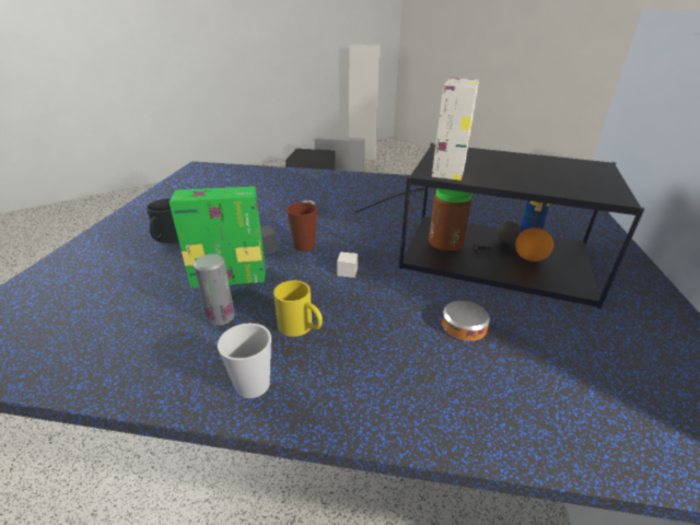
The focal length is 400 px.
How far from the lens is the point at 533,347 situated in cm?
72.9

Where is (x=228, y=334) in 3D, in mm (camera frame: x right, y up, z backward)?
(-188, -110, -616)

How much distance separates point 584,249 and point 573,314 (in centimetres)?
26.8

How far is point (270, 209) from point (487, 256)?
25.30 inches

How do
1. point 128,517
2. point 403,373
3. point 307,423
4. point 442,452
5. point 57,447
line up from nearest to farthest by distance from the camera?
1. point 442,452
2. point 307,423
3. point 403,373
4. point 128,517
5. point 57,447

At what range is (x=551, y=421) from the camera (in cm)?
59.7

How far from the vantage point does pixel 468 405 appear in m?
0.621

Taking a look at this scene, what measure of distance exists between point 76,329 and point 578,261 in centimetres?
108.5

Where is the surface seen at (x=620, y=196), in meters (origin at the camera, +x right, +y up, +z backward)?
(0.510, 0.125, -0.753)

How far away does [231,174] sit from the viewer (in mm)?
1469

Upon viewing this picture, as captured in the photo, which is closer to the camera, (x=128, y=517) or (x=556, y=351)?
(x=556, y=351)

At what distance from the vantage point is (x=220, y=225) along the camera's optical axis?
807mm

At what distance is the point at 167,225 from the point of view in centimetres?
101.2

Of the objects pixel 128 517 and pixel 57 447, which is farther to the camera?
pixel 57 447

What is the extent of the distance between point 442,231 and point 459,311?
0.848ft

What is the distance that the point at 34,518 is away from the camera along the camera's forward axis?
50.18 inches

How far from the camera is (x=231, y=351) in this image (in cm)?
62.9

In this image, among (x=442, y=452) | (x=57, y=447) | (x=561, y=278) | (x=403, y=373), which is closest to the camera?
(x=442, y=452)

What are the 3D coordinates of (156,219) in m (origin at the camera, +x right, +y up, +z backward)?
(-0.478, 0.107, -0.991)

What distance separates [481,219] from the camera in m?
1.173

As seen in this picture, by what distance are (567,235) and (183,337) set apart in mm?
991

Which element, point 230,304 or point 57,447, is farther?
point 57,447

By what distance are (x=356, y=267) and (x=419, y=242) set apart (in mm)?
206
